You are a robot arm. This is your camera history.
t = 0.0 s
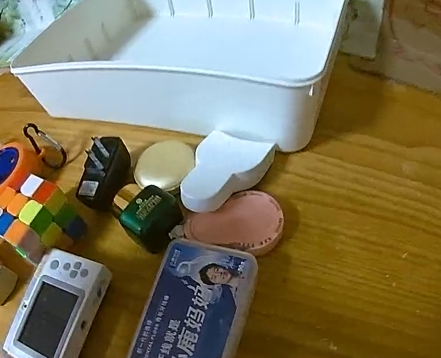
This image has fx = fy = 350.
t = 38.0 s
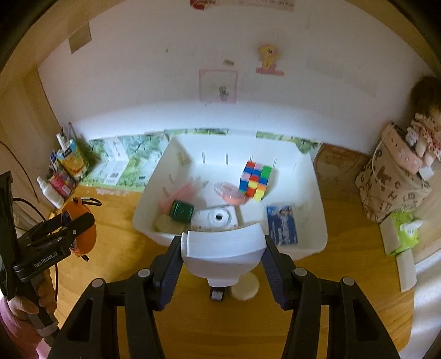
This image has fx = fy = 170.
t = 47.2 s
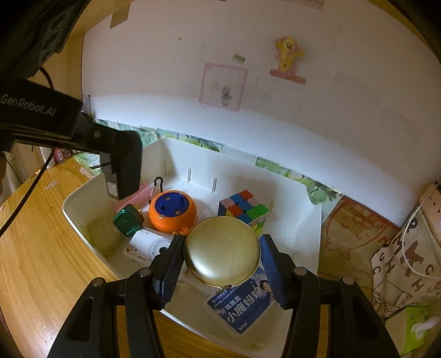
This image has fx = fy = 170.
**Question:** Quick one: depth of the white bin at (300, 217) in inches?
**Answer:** 10.8

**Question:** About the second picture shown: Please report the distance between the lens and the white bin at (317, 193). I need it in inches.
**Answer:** 10.7

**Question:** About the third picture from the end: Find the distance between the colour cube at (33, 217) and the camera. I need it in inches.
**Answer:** 9.9

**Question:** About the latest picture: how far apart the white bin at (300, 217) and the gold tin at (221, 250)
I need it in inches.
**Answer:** 8.5

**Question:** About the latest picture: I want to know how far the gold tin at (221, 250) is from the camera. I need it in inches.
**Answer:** 4.2

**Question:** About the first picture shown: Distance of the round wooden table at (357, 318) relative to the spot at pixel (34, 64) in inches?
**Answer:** 16.8

